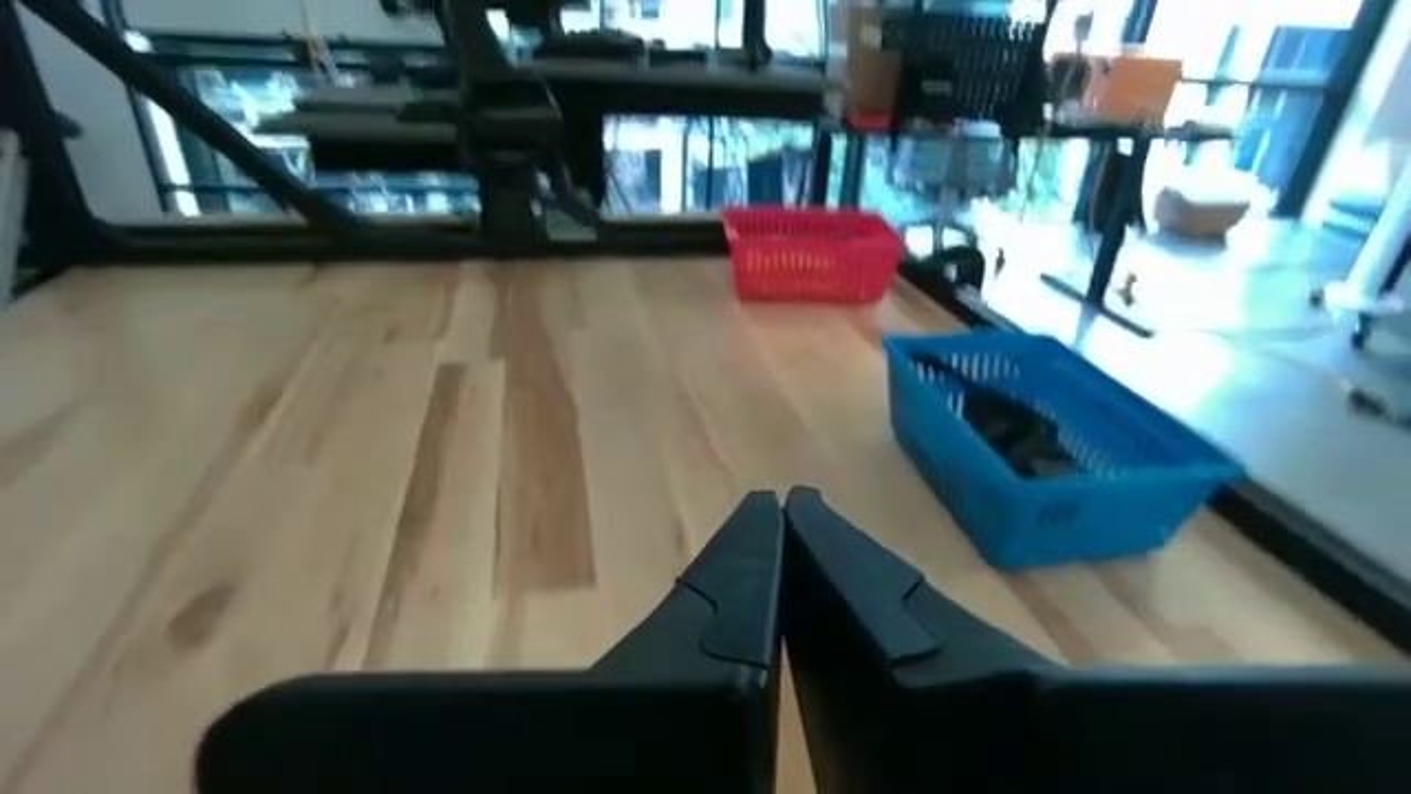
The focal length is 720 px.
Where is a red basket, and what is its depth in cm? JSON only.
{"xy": [810, 254], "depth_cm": 59.1}
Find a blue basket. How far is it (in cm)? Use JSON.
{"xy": [1099, 514], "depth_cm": 30.5}
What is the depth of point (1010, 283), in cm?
334.2
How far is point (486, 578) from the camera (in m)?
0.30
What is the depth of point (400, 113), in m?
0.94
